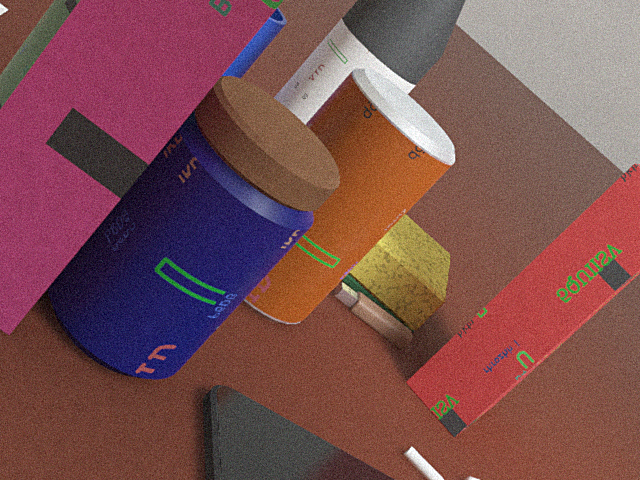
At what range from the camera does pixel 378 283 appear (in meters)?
0.586

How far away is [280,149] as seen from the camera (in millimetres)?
322

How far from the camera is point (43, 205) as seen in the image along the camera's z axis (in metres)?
0.309

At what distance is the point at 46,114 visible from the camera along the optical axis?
296 mm

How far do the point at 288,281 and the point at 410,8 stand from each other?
0.606ft

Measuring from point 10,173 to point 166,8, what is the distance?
2.92 inches

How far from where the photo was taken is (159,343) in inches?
13.61

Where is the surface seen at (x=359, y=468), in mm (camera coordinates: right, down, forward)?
(17, 99, 413)

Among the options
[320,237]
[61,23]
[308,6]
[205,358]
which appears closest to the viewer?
[61,23]

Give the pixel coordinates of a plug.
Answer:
[374,316]

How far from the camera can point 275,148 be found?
0.319 m

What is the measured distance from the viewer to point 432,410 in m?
0.534

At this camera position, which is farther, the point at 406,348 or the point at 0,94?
the point at 406,348

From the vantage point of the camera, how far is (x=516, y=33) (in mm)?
2808

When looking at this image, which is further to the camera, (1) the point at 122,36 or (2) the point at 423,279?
(2) the point at 423,279

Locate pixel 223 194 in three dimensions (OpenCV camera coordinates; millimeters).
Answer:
(-32, -15, 319)

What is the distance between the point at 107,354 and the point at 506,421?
0.335m

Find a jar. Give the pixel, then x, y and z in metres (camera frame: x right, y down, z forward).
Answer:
[194,233], at (-0.043, -0.002, 0.325)
